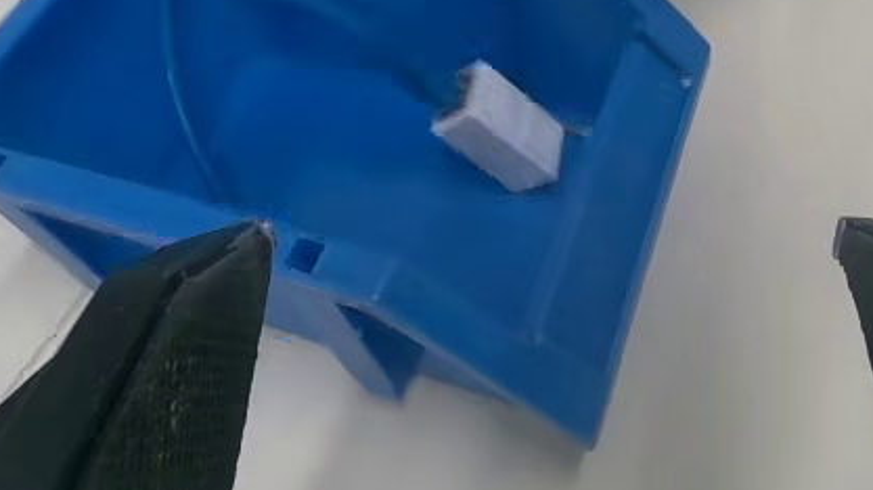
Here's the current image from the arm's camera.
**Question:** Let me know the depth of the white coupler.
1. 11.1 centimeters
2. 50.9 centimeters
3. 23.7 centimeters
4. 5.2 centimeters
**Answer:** 3

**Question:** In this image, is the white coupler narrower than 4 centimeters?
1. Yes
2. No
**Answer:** 1

